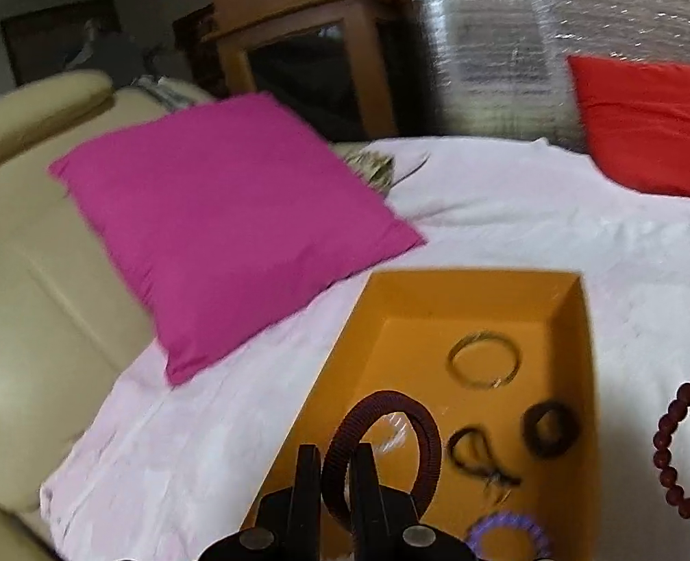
Less than 200cm from the camera: is that where the spot at pixel (168, 99) is?
Yep

Can you measure the spot at pixel (599, 218) to the spot at pixel (564, 42)? Reply in plain English.
The vector from the spot at pixel (599, 218) to the spot at pixel (564, 42) has a length of 60.0cm.

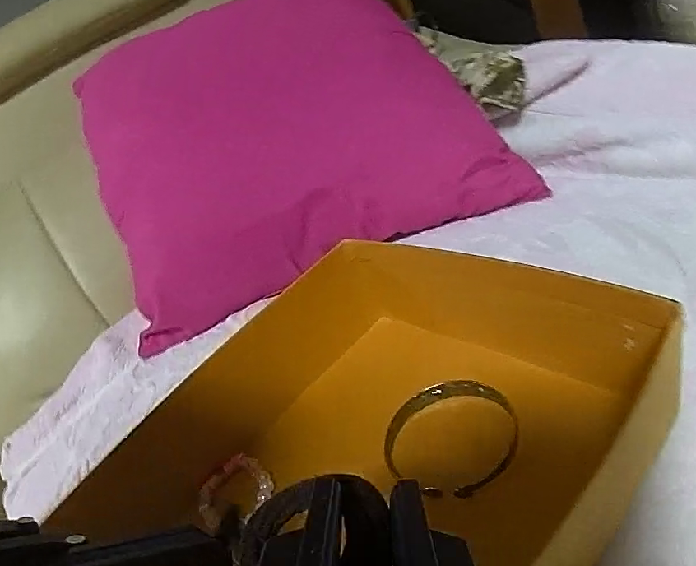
Less than 14cm from the camera: is that where the spot at pixel (311, 456) is?
Nope

Can you measure the spot at pixel (219, 252) to the spot at pixel (647, 425)? Reply in plain English.
The vector from the spot at pixel (219, 252) to the spot at pixel (647, 425) has a length of 34.1cm.

